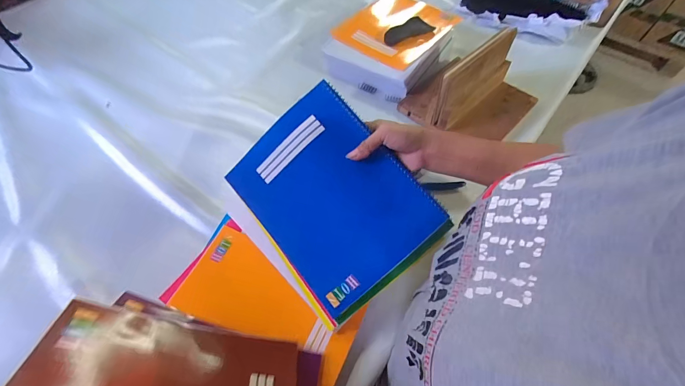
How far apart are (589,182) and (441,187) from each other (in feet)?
1.148

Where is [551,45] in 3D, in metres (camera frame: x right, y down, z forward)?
(0.494, -0.348, 0.778)

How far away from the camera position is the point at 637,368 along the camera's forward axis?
0.151 metres

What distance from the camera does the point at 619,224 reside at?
0.191 metres

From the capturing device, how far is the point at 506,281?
237 millimetres

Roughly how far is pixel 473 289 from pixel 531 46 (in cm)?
76.1

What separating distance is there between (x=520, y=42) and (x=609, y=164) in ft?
2.283

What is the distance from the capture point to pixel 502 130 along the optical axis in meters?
0.623

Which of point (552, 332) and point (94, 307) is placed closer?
point (552, 332)

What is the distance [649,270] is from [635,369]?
4.9cm

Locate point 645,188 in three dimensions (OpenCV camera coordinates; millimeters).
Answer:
(175, -3, 191)

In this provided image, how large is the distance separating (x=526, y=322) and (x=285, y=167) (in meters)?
0.331

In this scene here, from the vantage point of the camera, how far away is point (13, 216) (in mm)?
525

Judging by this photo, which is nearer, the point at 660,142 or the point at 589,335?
the point at 589,335

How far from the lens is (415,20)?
0.731 metres

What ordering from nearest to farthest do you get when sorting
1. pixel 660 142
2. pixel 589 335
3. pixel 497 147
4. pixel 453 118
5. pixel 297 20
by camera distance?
pixel 589 335
pixel 660 142
pixel 497 147
pixel 453 118
pixel 297 20

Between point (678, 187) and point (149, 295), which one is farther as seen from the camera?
point (149, 295)

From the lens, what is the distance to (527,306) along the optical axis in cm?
21.5

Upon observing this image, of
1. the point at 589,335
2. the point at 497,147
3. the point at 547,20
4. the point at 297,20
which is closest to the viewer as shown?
the point at 589,335

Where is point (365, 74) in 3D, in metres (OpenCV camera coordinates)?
(0.047, -0.241, 0.674)

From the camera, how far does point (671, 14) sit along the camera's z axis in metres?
1.699

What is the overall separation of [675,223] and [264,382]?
0.380 metres

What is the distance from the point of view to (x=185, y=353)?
0.356m
